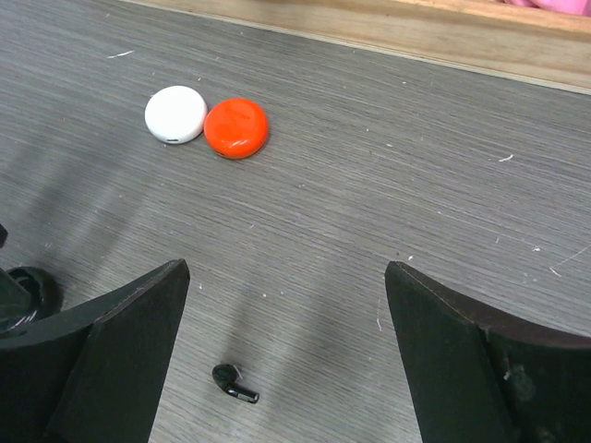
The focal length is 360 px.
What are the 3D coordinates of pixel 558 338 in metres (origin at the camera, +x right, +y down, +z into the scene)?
(0.051, 0.021, 0.068)

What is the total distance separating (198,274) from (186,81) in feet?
0.567

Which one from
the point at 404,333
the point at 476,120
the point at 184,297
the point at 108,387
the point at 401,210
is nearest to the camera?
the point at 108,387

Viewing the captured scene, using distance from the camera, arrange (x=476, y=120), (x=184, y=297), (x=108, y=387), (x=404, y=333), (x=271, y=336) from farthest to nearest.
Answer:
(x=476, y=120)
(x=271, y=336)
(x=184, y=297)
(x=404, y=333)
(x=108, y=387)

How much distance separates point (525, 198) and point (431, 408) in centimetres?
21.6

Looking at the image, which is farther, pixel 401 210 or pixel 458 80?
pixel 458 80

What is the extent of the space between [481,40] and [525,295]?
0.193 metres

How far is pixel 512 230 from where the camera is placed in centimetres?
25.2

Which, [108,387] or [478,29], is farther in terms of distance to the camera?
[478,29]

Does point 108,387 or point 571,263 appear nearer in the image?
point 108,387

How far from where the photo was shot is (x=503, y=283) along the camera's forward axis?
239mm

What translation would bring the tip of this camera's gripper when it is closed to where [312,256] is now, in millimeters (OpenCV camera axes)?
(17, 3, 103)

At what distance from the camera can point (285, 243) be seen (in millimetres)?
257

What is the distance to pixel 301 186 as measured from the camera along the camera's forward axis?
0.272m

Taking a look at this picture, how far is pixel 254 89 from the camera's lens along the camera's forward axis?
1.007 ft

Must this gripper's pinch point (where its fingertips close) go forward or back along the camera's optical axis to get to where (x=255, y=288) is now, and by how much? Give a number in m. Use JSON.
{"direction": "forward", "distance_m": 0.097}

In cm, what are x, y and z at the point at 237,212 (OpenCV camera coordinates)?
(-3.9, -1.0, 26.7)

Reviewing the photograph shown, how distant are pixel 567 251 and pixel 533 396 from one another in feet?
0.777

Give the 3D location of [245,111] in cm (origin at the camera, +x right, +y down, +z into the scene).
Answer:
(-3.5, -8.7, 27.5)

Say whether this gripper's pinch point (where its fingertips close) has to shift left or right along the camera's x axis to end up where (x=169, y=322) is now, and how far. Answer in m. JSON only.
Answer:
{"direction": "left", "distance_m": 0.042}

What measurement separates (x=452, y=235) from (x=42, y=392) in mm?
246

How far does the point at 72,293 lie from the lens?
0.251 metres

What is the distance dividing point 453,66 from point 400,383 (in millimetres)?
256

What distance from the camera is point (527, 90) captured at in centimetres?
29.3

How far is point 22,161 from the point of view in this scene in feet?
0.960

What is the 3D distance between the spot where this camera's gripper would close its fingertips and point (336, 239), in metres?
0.113

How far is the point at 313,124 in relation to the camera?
11.48 inches
